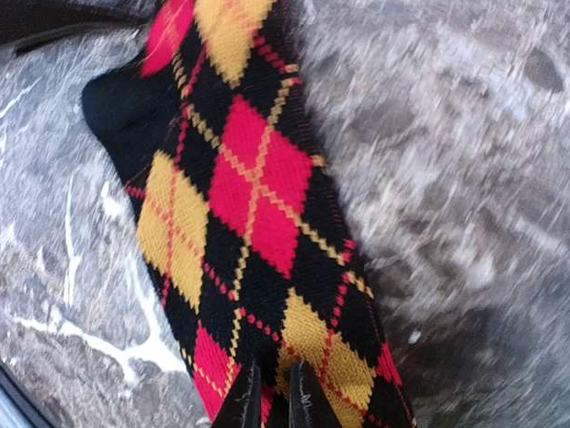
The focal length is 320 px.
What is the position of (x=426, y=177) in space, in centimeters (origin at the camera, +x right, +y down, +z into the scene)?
(4.1, -1.1, 8.5)

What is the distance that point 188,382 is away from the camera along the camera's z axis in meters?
0.111

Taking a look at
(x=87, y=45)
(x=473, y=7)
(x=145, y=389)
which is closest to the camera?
(x=473, y=7)

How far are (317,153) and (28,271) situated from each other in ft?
0.637

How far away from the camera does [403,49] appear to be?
0.283 ft

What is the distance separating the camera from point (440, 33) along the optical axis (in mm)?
82

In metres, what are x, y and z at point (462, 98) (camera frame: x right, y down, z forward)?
(0.054, -0.035, 0.081)

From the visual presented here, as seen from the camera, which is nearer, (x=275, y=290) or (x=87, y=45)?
(x=275, y=290)

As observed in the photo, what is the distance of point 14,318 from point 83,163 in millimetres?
152

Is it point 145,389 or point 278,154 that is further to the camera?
point 145,389

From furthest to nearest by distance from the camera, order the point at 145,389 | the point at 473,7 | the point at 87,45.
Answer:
1. the point at 87,45
2. the point at 145,389
3. the point at 473,7

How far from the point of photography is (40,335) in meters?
0.152

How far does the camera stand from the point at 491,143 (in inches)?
3.06

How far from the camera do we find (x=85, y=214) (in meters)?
0.132

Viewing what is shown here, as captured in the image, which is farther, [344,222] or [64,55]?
[64,55]

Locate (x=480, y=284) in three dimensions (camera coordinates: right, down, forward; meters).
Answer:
(0.057, 0.020, 0.078)

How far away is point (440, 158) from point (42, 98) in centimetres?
22.4

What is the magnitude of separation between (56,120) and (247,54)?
0.427 ft

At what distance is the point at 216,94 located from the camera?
10.2 cm

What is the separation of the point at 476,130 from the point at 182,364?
0.133 metres

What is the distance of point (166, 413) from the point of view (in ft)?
0.378

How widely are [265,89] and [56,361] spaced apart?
196mm

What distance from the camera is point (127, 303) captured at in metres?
0.121
